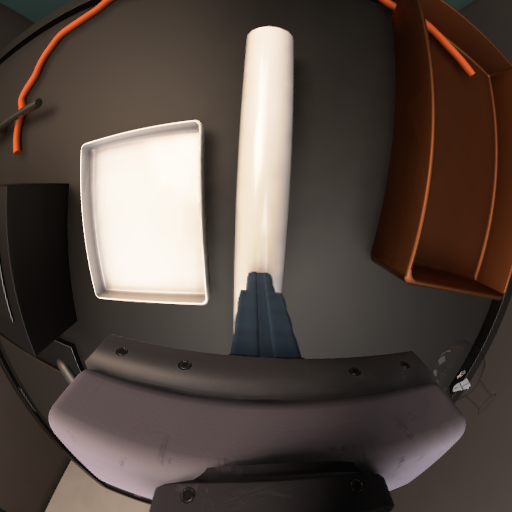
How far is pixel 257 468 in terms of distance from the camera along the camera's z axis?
0.098 feet

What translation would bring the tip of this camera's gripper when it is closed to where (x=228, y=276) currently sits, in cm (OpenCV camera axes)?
(-3.5, -0.2, 5.3)

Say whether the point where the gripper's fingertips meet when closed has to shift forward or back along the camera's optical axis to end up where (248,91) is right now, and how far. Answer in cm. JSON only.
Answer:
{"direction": "back", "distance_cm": 3.9}

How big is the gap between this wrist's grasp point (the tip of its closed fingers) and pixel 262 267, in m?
0.017

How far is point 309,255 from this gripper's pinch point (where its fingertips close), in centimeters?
8.0

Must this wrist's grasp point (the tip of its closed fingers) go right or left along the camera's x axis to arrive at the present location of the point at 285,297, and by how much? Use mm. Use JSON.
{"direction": "right", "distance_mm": 33}

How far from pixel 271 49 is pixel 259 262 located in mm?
209

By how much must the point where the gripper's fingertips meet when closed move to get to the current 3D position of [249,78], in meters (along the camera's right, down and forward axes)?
(-0.009, -0.193, -0.043)

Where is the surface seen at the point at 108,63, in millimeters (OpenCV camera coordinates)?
(-206, -269, 180)

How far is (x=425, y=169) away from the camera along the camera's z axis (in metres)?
0.156

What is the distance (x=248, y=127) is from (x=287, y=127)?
1.38 inches

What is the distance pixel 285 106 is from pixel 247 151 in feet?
0.185

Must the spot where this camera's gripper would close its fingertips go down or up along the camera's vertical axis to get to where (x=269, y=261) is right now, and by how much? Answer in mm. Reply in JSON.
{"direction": "up", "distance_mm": 21}

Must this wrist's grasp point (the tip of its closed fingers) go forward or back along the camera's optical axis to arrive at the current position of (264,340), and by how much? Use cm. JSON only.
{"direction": "back", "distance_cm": 10.4}

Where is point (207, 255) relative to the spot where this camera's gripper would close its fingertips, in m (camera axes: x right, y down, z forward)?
(-0.056, -0.027, 0.037)

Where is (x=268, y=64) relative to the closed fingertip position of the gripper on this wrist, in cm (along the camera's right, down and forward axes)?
(0.9, -20.3, -5.4)

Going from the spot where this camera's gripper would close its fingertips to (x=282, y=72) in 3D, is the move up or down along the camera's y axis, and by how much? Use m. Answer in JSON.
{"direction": "up", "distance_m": 0.197}

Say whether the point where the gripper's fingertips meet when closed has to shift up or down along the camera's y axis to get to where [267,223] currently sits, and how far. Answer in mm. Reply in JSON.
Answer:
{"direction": "up", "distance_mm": 54}

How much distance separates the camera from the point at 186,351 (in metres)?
0.072

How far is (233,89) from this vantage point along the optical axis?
0.203 m
